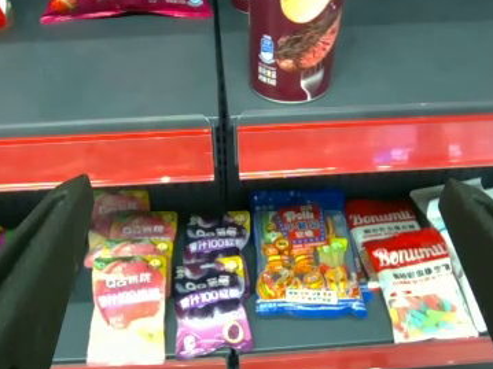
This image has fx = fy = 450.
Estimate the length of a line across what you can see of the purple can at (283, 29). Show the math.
Actual size ≈ 6.4 cm
Edges: (249, 29), (338, 31)
Size in the image = √((338 − 249)² + (31 − 29)²) = 89 px
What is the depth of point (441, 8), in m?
0.466
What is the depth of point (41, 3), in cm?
48.6
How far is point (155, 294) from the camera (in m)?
0.674
